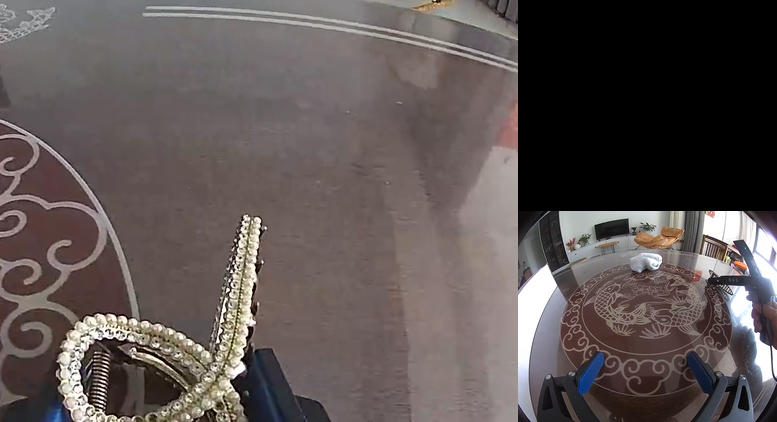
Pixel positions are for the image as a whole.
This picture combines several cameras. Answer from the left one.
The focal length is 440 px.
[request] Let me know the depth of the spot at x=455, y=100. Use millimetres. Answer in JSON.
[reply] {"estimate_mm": 246}
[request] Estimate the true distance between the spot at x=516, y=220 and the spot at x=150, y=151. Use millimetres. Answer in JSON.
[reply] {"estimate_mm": 173}
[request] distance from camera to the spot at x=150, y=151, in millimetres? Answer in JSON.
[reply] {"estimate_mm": 188}
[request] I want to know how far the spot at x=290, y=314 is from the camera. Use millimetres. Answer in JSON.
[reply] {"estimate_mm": 142}
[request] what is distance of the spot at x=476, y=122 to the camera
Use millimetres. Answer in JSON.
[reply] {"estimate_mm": 234}
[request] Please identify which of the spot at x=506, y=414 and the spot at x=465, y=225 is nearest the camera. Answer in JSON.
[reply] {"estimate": "spot at x=506, y=414"}
